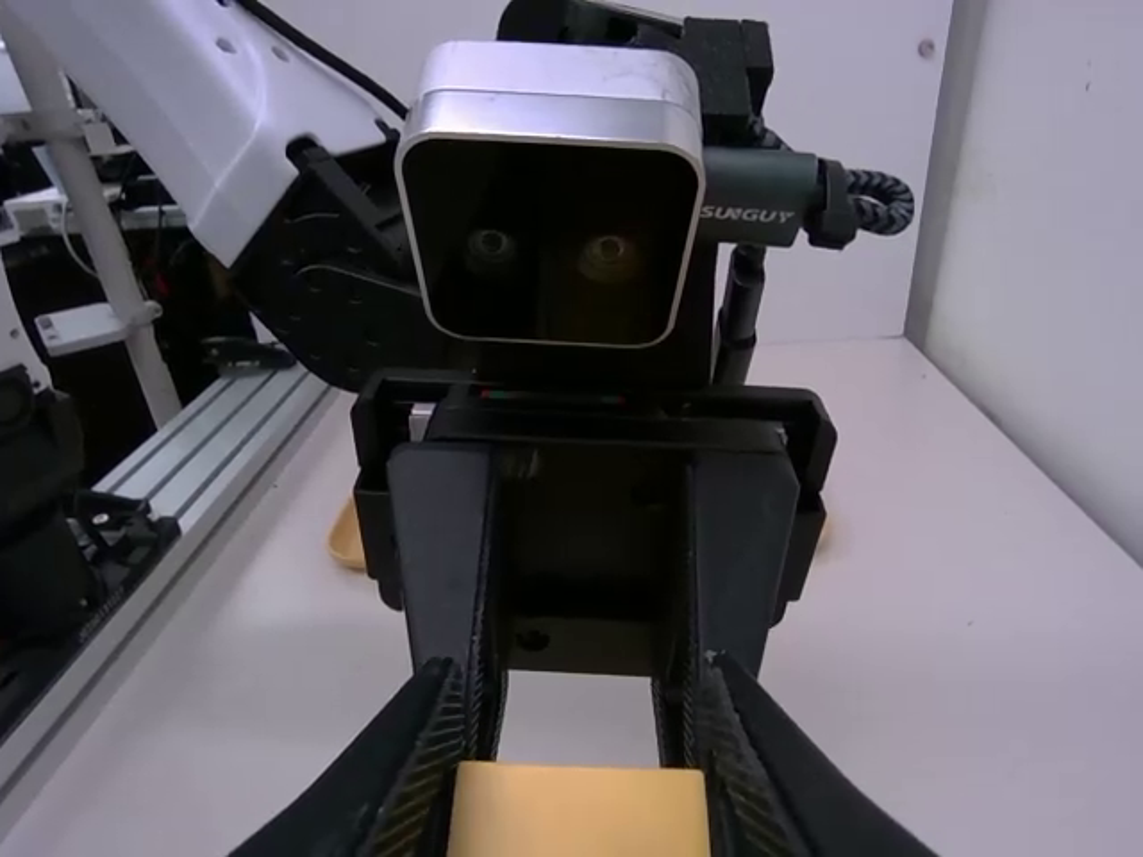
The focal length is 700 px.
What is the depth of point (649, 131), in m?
0.087
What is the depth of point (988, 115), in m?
0.681
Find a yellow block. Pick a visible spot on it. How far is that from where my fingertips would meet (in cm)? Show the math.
Where the fingertips would meet: pixel (578, 693), depth ~ 9.5 cm
Yellow block: pixel (513, 811), depth ~ 8.4 cm
Forward = object depth - fingertip depth = 8.4 - 9.5 = -1.1 cm
Right of the fingertips ~ -0.8 cm
Down from the fingertips ~ 1.1 cm
Straight-line distance = sqrt(forward**2 + right**2 + down**2) = sqrt((-1.1)**2 + (-0.8)**2 + 1.1**2) = 1.7 cm
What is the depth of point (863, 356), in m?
0.797
